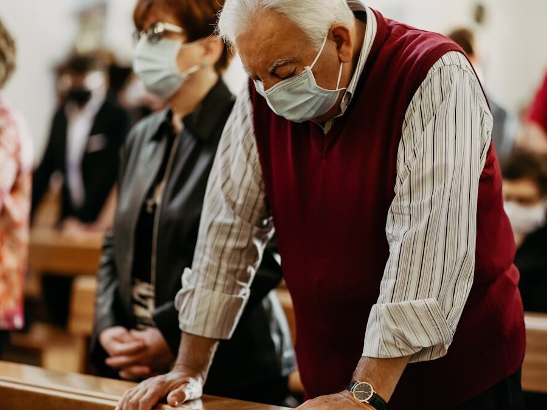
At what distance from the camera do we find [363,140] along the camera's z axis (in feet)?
4.88

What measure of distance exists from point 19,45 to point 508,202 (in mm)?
4860

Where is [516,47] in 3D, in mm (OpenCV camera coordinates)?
(2384, -1546, 7957)

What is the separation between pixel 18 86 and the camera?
6946 millimetres

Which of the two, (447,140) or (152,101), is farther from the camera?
(152,101)

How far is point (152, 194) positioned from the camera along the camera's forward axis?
2105 millimetres

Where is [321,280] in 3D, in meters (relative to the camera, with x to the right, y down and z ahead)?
(0.09, 0.14, 1.54)

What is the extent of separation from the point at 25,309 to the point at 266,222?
3567mm

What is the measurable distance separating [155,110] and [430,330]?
176 inches

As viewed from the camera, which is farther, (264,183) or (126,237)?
(126,237)

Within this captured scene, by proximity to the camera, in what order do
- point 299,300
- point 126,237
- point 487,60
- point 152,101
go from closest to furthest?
point 299,300, point 126,237, point 152,101, point 487,60

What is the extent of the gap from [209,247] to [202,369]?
0.84 ft

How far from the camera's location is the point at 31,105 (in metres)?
7.13

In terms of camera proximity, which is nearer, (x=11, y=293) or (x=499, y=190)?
(x=499, y=190)

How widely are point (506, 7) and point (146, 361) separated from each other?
270 inches

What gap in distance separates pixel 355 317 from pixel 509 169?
2.03 m

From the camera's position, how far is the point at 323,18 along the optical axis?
4.73ft

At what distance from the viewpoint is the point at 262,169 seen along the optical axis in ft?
5.51

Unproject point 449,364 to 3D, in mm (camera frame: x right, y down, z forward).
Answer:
(323, 294, 1488)

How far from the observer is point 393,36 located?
154 cm

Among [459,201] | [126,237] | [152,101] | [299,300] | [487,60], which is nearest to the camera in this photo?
[459,201]

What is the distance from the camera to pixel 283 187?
1.61 metres

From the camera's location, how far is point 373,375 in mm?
1330
